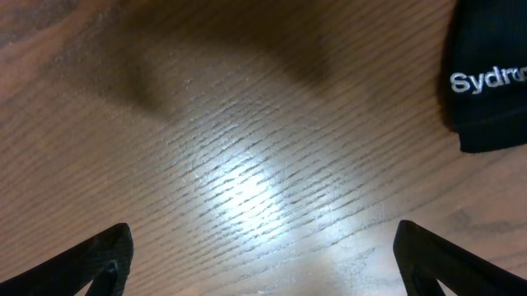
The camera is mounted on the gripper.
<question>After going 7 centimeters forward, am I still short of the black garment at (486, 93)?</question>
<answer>No.</answer>
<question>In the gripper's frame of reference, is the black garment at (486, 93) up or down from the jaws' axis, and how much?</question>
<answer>4.3 centimeters up.</answer>
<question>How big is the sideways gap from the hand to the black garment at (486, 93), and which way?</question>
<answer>10.4 centimeters to the right.</answer>
